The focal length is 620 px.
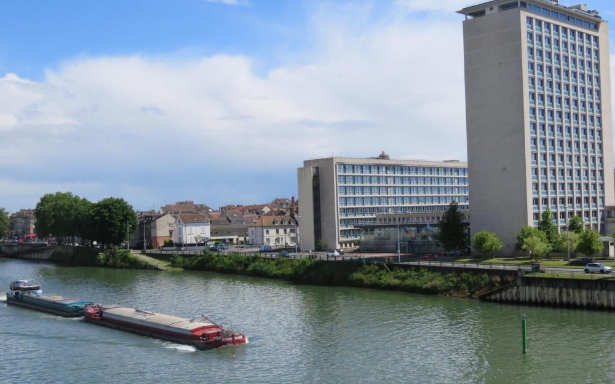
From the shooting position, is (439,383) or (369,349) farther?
(369,349)

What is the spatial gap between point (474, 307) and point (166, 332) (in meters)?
26.8

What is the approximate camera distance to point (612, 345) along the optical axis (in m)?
39.6

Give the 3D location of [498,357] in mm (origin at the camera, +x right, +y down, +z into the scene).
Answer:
(11663, 10141, 37750)

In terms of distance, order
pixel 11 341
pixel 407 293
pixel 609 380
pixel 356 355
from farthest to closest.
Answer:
1. pixel 407 293
2. pixel 11 341
3. pixel 356 355
4. pixel 609 380

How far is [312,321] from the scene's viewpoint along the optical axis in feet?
168

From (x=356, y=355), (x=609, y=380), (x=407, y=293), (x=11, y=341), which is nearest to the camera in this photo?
(x=609, y=380)

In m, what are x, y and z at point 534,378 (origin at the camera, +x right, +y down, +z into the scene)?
(12.36, 10.20, 33.72)

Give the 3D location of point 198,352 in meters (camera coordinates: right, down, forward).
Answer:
(-7.37, 10.94, 41.97)

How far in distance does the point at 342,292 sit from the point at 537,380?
35504mm

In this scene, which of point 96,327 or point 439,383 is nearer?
point 439,383

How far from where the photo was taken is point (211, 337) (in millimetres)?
43094

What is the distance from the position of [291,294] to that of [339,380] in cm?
3325

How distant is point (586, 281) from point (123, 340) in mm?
38101

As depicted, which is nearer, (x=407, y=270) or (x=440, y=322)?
(x=440, y=322)

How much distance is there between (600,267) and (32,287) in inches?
2430

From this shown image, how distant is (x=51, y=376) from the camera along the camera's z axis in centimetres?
3697

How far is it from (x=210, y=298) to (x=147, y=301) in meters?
6.40

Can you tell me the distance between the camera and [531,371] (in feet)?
115

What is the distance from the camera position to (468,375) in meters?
34.7

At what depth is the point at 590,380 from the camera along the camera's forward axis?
3312cm

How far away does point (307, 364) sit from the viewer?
1486 inches

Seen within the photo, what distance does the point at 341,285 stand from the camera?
73.3 metres
